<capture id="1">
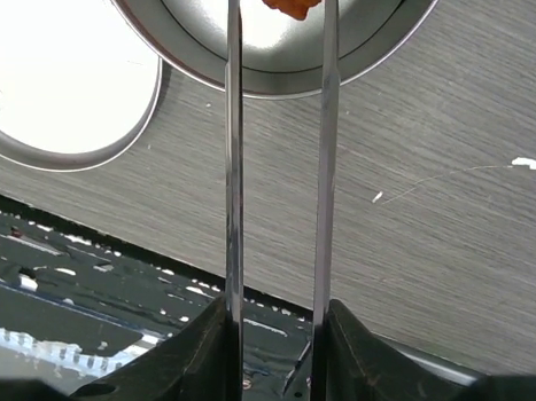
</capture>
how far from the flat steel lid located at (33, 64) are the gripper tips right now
8.0 inches
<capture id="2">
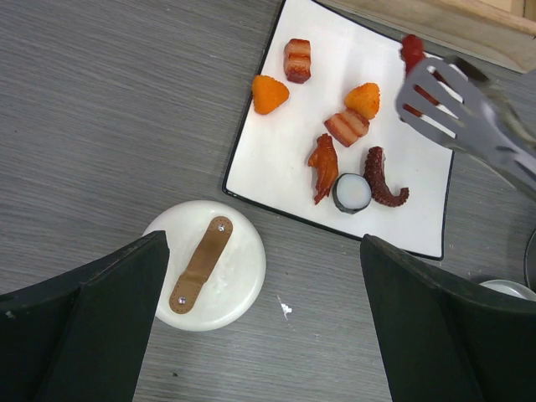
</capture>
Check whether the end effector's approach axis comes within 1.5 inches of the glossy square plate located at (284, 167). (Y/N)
N
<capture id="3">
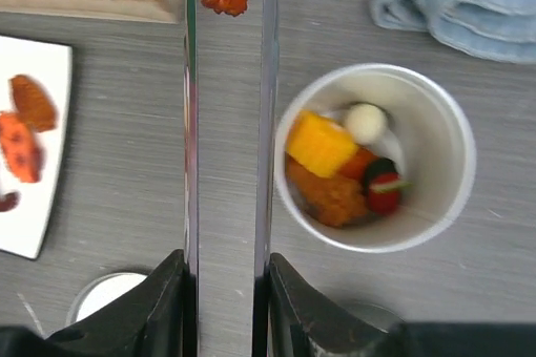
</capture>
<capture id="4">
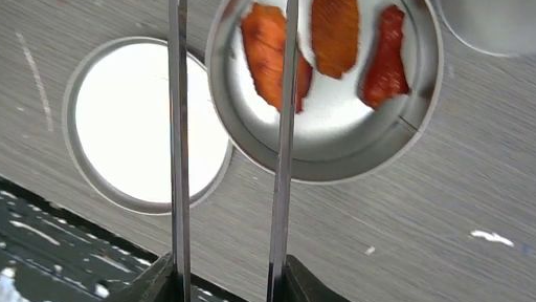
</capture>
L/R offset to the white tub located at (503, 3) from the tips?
4.9 inches right
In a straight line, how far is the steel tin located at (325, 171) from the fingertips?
6.8 inches
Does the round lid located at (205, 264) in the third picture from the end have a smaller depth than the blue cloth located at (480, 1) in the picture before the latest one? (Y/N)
Y
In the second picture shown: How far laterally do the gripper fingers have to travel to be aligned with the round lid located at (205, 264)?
1.8 inches left
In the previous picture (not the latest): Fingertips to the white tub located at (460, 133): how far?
6.2 inches
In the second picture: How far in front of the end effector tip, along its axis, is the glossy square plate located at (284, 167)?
5.2 inches
